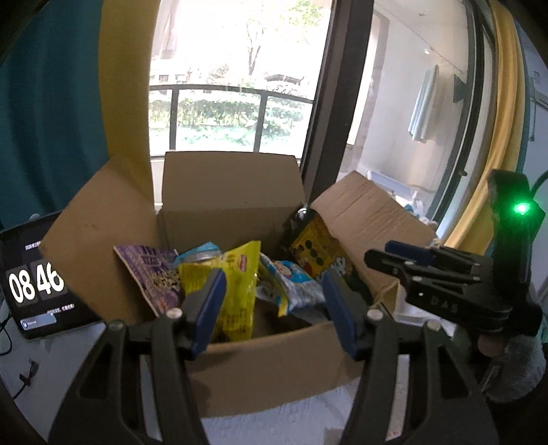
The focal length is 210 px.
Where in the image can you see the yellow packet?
(229, 291)

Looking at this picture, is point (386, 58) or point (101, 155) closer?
point (101, 155)

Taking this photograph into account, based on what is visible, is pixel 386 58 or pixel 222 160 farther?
pixel 386 58

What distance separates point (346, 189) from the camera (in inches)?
14.00

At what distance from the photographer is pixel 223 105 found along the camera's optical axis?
4.993 ft

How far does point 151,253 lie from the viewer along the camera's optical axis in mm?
233

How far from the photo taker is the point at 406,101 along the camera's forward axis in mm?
1629

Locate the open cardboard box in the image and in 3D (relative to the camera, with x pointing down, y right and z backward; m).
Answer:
[260,370], at (0.138, -0.012, -0.159)

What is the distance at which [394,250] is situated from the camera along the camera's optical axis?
198 mm

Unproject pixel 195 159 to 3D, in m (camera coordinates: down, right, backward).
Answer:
(-0.110, -0.140, -0.347)

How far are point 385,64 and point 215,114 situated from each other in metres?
1.767

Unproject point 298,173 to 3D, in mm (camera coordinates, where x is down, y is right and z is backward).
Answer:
(-97, 50, -412)

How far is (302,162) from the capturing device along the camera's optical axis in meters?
0.472

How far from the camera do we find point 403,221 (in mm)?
262

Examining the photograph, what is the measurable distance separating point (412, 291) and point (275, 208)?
29.2 cm

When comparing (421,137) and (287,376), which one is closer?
(287,376)

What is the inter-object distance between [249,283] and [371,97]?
2222mm

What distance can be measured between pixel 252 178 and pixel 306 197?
153 mm

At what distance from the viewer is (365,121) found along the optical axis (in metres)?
1.836
